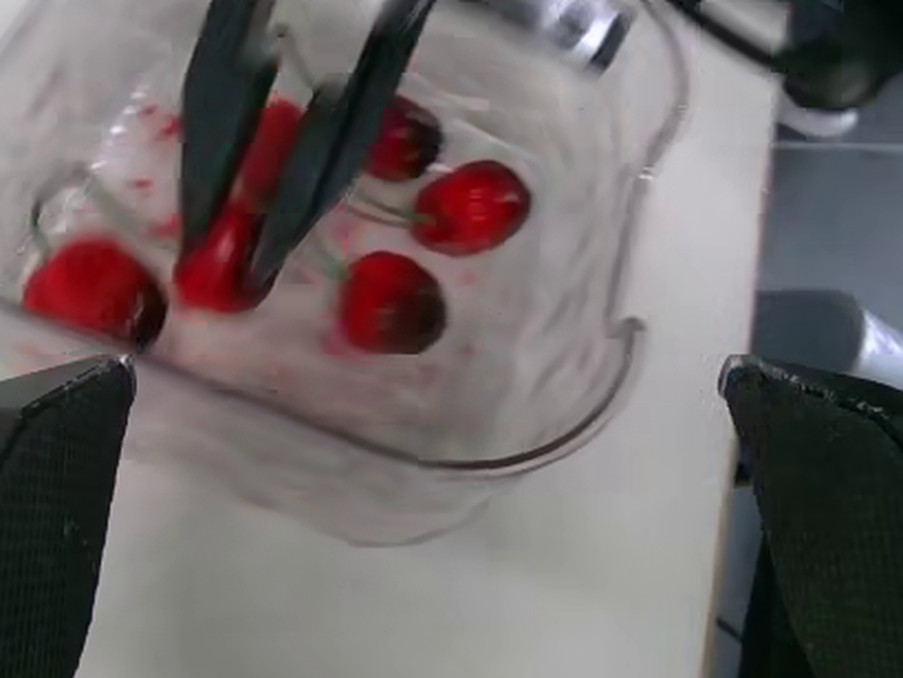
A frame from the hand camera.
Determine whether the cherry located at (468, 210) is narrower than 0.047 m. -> yes
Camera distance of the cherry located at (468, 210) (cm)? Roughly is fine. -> 25 cm
